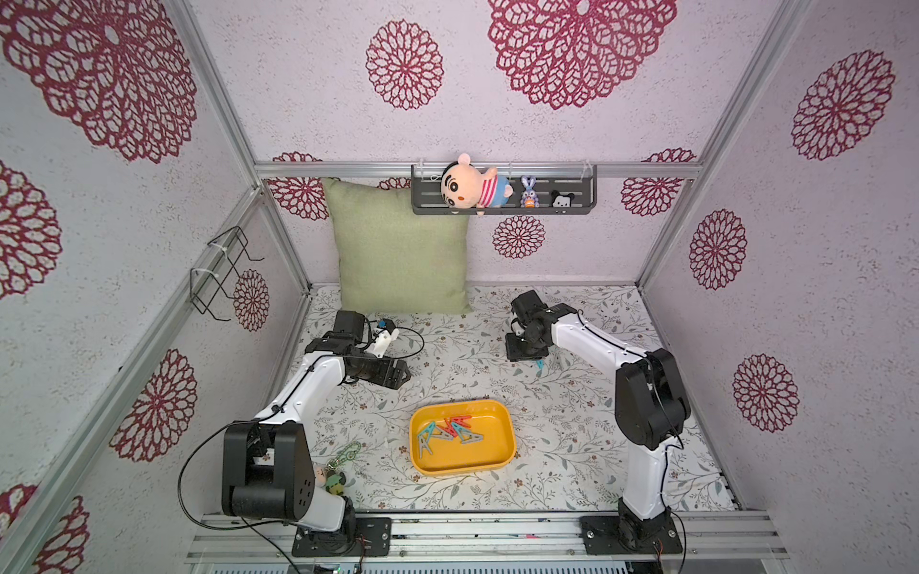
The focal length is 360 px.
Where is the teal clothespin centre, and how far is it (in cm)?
(458, 428), 90.1 cm
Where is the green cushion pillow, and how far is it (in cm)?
(402, 248), 99.7 cm
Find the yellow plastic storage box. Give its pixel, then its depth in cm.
(469, 435), 89.2 cm
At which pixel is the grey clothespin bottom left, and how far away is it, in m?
(422, 443), 0.874 m
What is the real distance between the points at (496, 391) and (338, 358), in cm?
50.4
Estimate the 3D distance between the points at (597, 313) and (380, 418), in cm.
75.2
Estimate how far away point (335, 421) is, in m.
0.93
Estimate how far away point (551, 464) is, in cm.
85.6
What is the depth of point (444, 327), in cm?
112.8
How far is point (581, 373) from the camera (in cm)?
102.1
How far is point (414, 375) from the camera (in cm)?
101.6
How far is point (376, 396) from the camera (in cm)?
97.5
